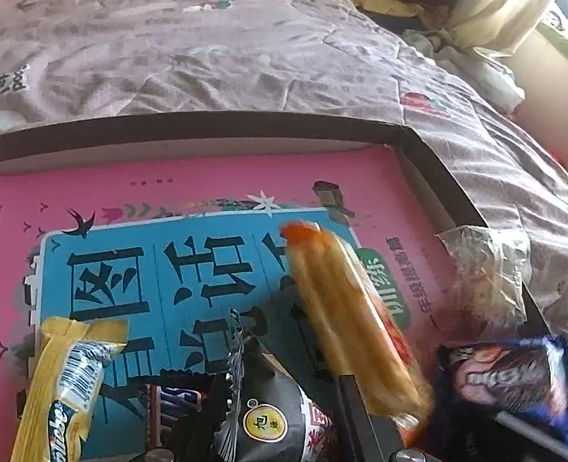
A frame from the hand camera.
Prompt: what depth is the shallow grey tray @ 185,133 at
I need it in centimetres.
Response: 22.1

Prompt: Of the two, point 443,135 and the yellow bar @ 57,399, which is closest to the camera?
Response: yellow bar @ 57,399

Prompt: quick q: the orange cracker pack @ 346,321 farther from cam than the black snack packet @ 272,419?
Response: yes

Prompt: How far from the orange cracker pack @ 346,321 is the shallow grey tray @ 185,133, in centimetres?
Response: 14.8

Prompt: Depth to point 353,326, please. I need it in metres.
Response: 0.138

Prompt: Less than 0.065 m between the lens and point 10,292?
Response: no

